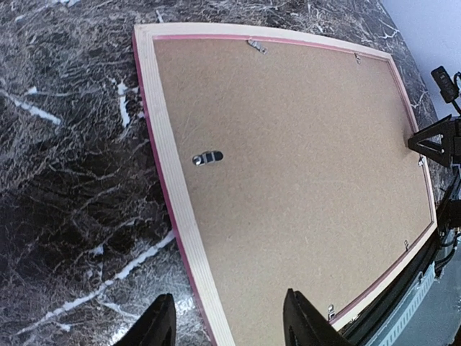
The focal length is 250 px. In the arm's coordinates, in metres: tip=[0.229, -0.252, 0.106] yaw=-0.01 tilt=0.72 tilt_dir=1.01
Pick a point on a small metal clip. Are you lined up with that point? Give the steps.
Small metal clip: at (256, 45)
Going straight down, the gripper lands at: (177, 265)
Error right in the image ≈ 0.072 m
Error up in the image ≈ 0.207 m
Image right, in the arm's axes = (cos(yaw), sin(yaw)) = (cos(-0.01), sin(-0.01)) = (1.000, -0.010)
Image up, in the arm's axes = (-sin(yaw), cos(yaw)) = (0.010, 1.000)
Move = error right × image right + error up × image up = 0.072 × (1.000, -0.010) + 0.207 × (0.010, 1.000) = (0.074, 0.206) m
Target = tip + move = (0.229, -0.252) + (0.074, 0.206) = (0.303, -0.046) m
Distance to move = √(0.074² + 0.206²) = 0.219 m
Lined up (within 0.02 m)? 0.219 ≥ 0.02, so no
